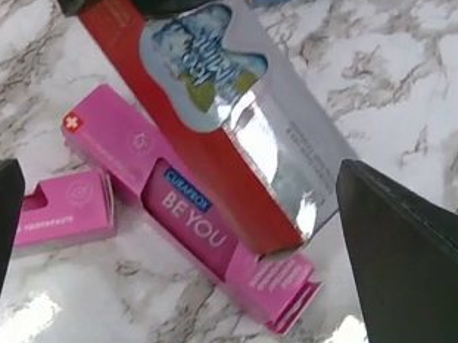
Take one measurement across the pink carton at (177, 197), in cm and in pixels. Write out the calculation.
Physical size ≈ 16.5 cm
Edges: (76, 109), (303, 308)
Size in the image = √((303 − 76)² + (308 − 109)²) = 302 px
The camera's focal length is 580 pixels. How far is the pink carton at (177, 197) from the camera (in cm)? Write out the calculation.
Depth = focal length × physical size ÷ size in the image = 580 × 16.5 ÷ 302 = 31.7 cm
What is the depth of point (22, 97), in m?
0.366
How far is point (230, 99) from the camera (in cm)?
22.6
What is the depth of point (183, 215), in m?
0.321
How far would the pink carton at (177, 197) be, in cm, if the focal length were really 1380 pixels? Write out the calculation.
Depth = focal length × physical size ÷ size in the image = 1380 × 16.5 ÷ 302 = 75.4 cm
